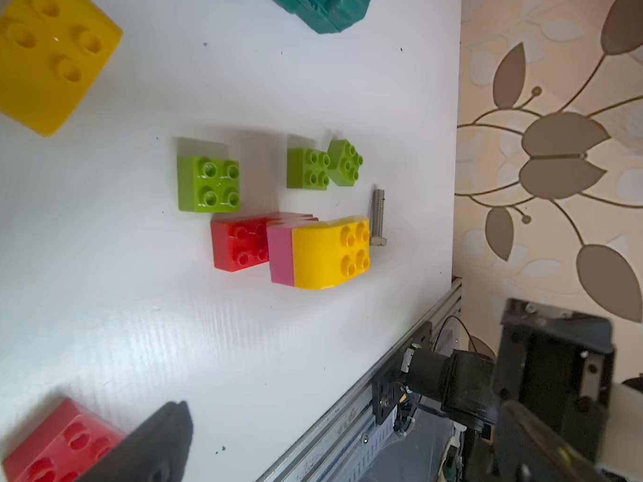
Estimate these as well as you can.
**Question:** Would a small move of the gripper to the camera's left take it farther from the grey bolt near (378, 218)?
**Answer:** Yes

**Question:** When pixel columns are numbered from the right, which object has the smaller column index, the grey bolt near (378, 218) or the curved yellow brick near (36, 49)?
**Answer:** The grey bolt

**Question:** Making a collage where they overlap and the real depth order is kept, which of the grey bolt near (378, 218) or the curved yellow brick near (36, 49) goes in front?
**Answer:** The curved yellow brick

